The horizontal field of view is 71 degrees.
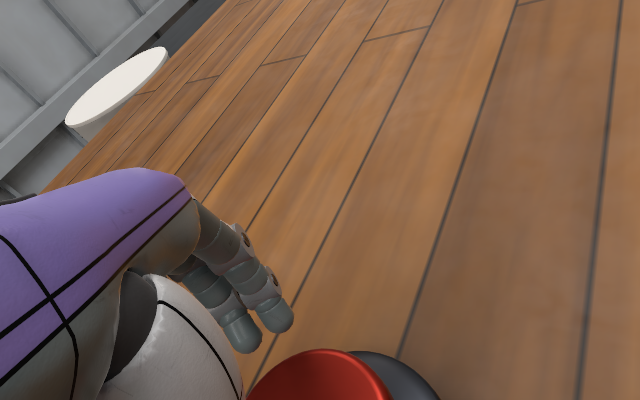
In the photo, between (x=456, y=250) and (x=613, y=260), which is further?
(x=456, y=250)

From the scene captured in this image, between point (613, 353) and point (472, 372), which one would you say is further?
point (472, 372)

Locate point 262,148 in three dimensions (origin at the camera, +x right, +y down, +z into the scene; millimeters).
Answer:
(-56, -51, 440)

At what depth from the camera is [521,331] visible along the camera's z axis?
0.683 feet

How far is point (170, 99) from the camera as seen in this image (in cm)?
67.3

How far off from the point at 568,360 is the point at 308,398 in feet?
0.367

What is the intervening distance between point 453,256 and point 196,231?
17.1 cm

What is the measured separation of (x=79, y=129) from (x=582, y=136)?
107.7 centimetres

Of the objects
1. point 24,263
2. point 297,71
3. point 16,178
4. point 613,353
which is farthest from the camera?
point 16,178

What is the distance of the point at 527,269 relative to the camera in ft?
0.746

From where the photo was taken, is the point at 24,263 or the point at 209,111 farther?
the point at 209,111

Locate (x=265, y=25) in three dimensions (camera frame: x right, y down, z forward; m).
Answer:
(-0.085, -0.273, 0.700)

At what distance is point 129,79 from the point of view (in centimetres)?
108.7

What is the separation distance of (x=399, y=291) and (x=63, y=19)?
366.4cm

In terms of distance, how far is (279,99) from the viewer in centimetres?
49.7

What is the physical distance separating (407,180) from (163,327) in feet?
0.819

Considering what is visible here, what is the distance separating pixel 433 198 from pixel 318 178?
0.347ft

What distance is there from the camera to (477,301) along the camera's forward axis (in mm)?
228

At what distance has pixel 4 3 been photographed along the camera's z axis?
289.0 centimetres

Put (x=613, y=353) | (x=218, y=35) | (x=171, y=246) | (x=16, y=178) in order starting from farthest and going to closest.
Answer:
(x=16, y=178)
(x=218, y=35)
(x=613, y=353)
(x=171, y=246)

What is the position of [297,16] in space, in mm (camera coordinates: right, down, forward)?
(-33, -269, 658)

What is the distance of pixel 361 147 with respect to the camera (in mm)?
365

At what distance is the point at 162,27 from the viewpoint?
3.803m
